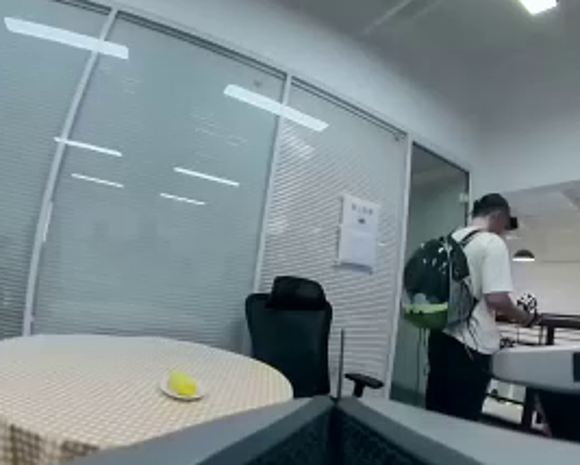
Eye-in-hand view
Give me the depth of the corn cob @ (183, 383).
0.79 metres
Does point (216, 168) sit beyond the 1 metre mark from the camera? Answer yes or no.
yes
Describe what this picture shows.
An office with blind-covered glass partitions, a round table with a checked cloth and a yellow item on a plate, a black office chair, and a person wearing a backpack standing on the right.
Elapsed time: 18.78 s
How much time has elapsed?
18.78 s
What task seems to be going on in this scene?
The task isn't clear, but it may involve the yellow item on the plate on the round table.
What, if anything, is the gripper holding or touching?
No gripper can be seen holding or touching anything.
